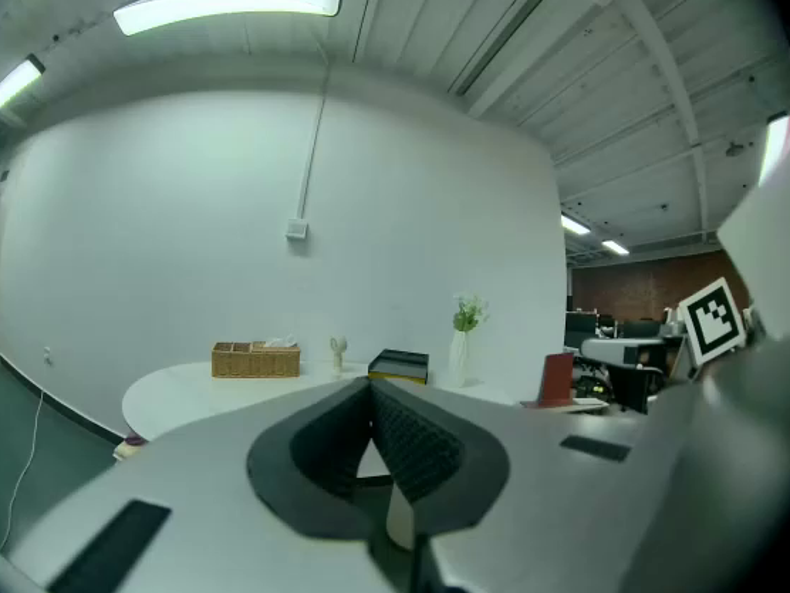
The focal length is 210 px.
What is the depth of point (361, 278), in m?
1.02
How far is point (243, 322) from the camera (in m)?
0.88
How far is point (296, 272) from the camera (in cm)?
95.9
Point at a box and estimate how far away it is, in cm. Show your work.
Position in the image: (398, 363)
Edges: (371, 362), (428, 369)
Size in the image = √((428 − 371)² + (369 − 362)²) = 57 px
Real size ≈ 22.0 cm
Distance from the camera = focal length × real size ÷ size in the image = 210 × 22.0 ÷ 57 = 81.1 cm
